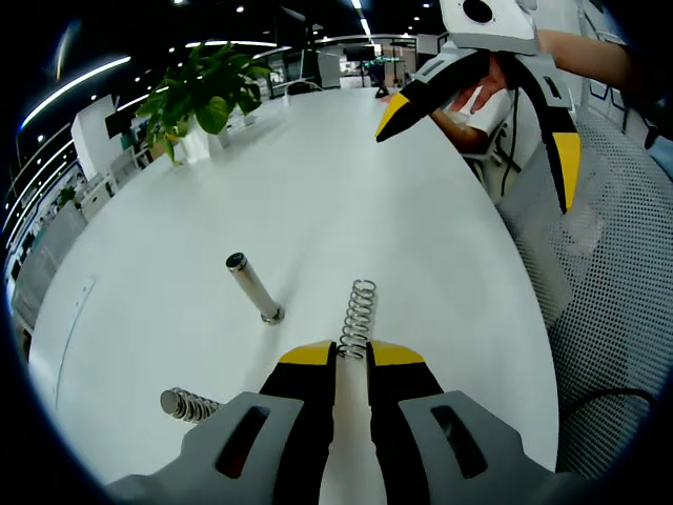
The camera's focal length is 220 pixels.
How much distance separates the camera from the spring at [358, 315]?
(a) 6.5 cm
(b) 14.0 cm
(b)
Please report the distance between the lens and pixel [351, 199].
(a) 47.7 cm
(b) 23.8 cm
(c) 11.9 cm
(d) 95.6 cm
(b)
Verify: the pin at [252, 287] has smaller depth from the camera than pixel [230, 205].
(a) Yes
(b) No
(a)
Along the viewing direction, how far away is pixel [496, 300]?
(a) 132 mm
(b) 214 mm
(a)
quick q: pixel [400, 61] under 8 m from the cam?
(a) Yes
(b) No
(a)
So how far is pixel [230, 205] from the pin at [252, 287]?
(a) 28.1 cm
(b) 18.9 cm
(b)
